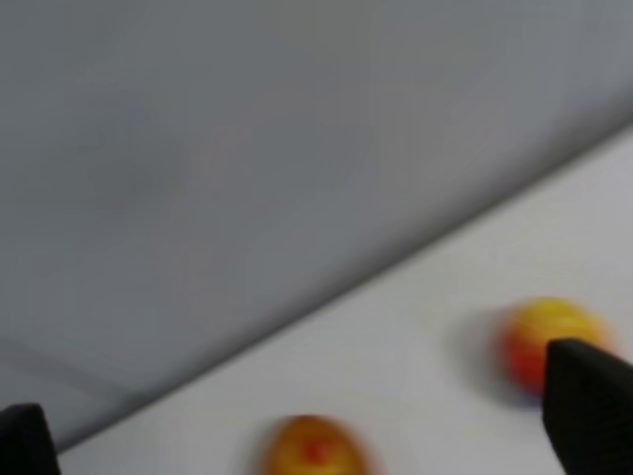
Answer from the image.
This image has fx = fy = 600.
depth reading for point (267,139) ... 40 centimeters
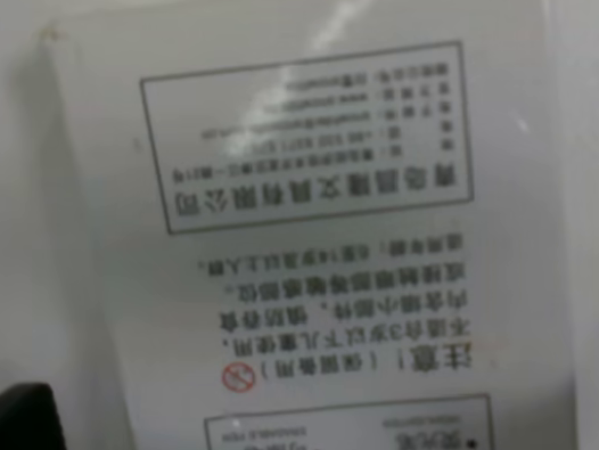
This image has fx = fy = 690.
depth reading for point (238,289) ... 11 centimeters
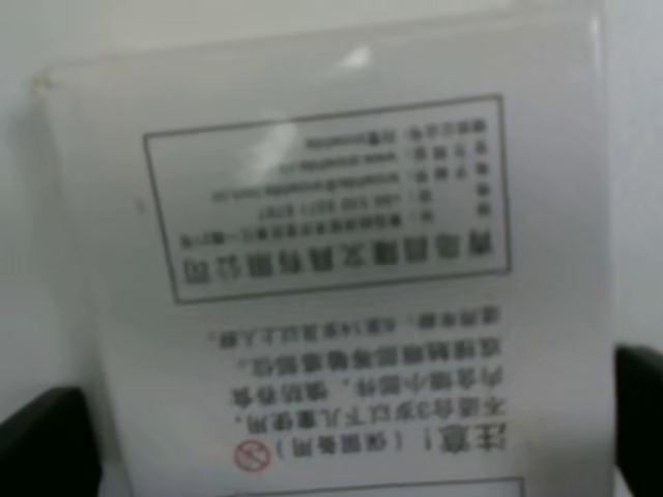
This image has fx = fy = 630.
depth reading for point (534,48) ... 8 centimeters
